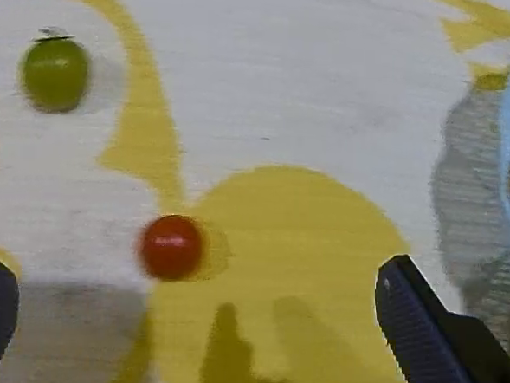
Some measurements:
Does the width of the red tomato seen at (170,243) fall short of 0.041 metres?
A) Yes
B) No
A)
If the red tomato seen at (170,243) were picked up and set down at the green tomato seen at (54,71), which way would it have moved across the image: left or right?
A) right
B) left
B)
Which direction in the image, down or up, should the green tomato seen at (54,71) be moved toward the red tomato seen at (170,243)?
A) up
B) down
B)
